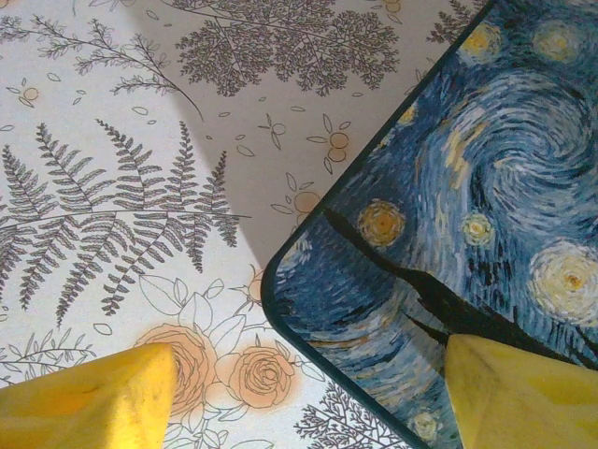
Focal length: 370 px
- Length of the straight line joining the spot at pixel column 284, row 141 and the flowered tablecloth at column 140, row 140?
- I'd say 7.4 cm.
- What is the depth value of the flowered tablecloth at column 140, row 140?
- Depth: 18.6 cm.
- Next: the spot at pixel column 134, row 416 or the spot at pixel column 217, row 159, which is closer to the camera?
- The spot at pixel column 134, row 416, by the look of it.
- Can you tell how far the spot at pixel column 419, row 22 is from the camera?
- It's roughly 20.6 cm from the lens.
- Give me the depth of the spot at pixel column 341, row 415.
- Estimated at 15.9 cm.
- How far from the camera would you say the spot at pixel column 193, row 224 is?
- Close to 17.7 cm.
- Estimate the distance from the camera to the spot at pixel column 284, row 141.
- About 18.8 cm from the camera.
